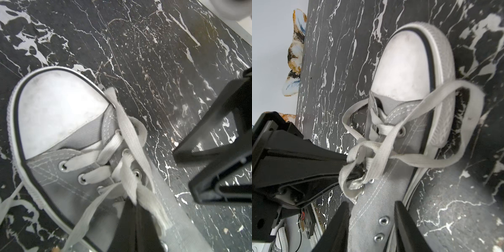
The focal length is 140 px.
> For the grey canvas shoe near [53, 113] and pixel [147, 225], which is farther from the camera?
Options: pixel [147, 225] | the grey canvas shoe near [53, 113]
the grey canvas shoe near [53, 113]
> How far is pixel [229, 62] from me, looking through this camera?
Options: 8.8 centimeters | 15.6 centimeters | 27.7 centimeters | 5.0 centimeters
27.7 centimeters
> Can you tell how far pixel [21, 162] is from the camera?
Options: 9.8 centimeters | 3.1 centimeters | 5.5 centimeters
9.8 centimeters
